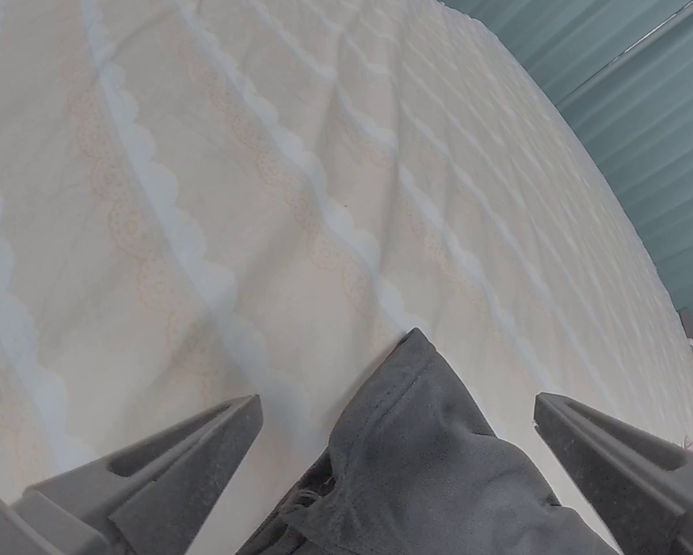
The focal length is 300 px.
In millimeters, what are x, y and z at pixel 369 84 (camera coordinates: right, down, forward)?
(15, -170, 233)

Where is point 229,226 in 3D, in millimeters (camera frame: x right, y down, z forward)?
(-54, -23, 135)

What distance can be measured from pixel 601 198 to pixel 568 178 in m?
0.266

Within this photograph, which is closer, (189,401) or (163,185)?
(189,401)

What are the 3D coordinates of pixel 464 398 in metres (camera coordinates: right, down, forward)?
(0.059, 0.064, 0.142)

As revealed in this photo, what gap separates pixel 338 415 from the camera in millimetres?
128

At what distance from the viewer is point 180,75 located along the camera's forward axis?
0.150 meters

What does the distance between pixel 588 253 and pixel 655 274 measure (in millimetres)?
848

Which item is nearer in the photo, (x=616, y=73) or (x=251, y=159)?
(x=251, y=159)

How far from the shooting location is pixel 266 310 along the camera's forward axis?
0.428 feet

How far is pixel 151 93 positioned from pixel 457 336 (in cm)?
23.0

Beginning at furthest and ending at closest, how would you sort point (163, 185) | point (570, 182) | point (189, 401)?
point (570, 182) → point (163, 185) → point (189, 401)

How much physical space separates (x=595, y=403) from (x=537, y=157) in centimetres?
37.7

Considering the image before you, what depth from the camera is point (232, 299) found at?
0.125m

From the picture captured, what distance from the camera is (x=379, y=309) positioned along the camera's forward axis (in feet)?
0.515

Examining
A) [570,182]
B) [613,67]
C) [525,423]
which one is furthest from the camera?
[613,67]

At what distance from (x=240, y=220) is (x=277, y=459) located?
0.104 m

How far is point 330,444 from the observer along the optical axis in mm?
115

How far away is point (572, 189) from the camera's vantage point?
1.457 feet

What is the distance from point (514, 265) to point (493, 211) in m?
0.055

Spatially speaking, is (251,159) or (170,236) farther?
(251,159)

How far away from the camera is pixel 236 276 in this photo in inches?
5.10

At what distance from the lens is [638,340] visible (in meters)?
0.361
